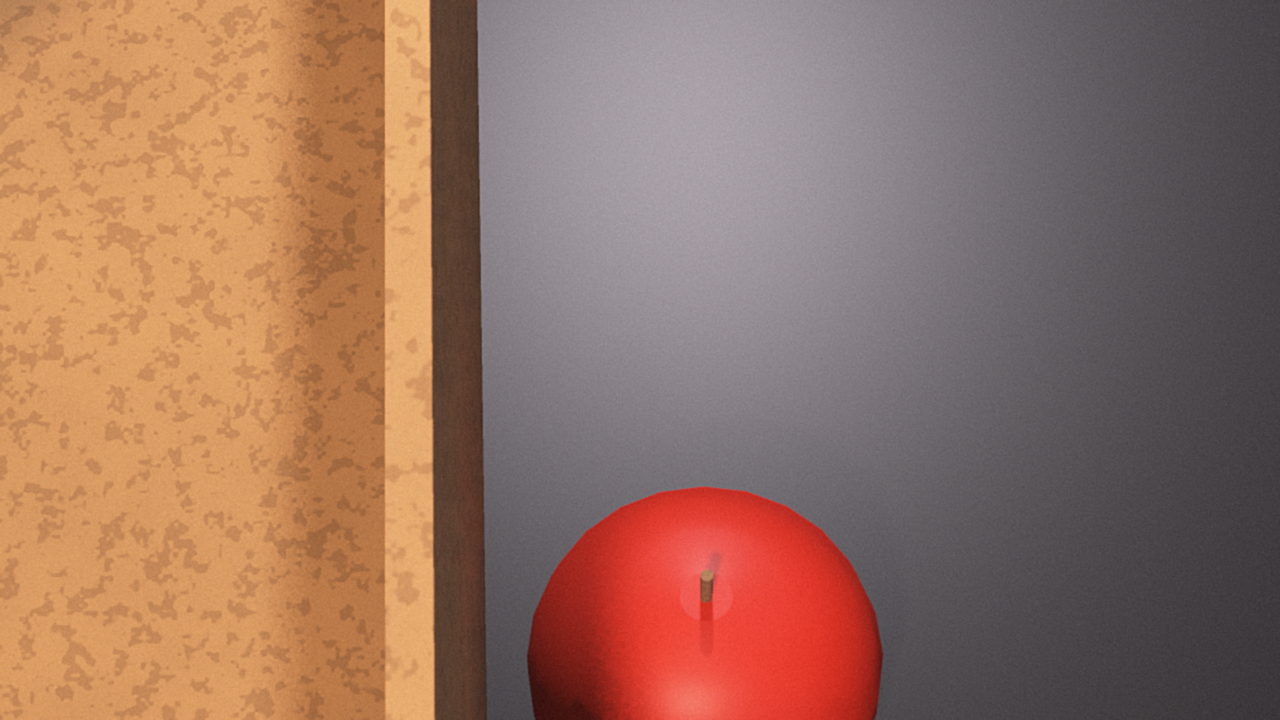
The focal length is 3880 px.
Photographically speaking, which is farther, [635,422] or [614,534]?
[635,422]

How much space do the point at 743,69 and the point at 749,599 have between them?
0.577 ft

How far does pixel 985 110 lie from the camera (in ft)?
2.911

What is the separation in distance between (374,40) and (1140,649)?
226 mm

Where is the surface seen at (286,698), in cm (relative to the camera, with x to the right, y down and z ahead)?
(-7.4, 7.1, 81.7)

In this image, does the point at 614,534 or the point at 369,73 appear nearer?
the point at 614,534

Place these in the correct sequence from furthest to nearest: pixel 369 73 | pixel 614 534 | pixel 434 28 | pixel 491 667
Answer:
pixel 369 73, pixel 491 667, pixel 614 534, pixel 434 28

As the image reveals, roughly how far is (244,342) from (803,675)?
168 millimetres

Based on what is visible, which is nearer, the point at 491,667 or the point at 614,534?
the point at 614,534

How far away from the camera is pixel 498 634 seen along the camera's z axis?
82.7cm

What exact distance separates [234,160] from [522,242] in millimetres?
68

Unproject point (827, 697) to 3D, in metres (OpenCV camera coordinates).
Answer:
(0.037, 0.066, 0.761)

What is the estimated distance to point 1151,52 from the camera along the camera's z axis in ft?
2.934

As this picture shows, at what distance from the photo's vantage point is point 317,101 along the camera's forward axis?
0.886 m

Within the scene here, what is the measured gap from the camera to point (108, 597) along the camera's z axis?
32.62 inches

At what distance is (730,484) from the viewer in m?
0.843

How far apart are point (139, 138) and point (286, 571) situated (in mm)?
115

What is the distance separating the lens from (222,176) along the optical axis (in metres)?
0.877

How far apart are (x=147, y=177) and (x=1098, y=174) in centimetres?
21.5

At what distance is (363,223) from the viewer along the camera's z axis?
0.871 metres

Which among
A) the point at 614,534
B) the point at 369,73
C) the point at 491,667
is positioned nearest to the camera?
the point at 614,534

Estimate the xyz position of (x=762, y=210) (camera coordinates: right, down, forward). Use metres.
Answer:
(0.028, -0.034, 0.875)

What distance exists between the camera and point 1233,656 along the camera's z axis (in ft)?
2.703
